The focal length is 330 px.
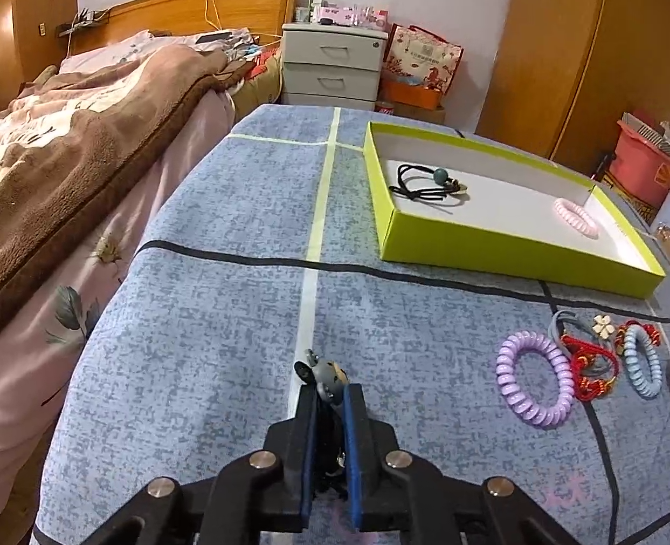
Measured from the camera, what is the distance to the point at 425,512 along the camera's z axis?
53 millimetres

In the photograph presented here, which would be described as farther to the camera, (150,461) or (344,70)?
(344,70)

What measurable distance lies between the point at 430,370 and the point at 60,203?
447 millimetres

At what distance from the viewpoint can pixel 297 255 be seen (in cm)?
18.2

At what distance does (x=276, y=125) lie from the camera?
1.045 ft

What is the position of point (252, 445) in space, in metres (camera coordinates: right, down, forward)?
(-0.030, 0.063, 0.107)

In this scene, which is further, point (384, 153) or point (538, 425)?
point (384, 153)

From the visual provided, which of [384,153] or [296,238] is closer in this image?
[296,238]

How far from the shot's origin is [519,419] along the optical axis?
0.13 m

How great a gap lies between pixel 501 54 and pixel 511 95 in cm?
31.9

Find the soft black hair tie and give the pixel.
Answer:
(326, 388)

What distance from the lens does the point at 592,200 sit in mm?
295

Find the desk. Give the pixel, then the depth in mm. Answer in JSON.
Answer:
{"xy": [226, 326], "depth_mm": 141}

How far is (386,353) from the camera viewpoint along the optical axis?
14.6 centimetres

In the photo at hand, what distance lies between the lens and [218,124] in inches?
25.35

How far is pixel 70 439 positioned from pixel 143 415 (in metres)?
0.04

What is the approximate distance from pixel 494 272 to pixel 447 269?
1.32 inches

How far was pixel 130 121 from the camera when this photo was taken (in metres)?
0.49

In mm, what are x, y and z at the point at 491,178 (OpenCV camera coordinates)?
(155, -97, 297)
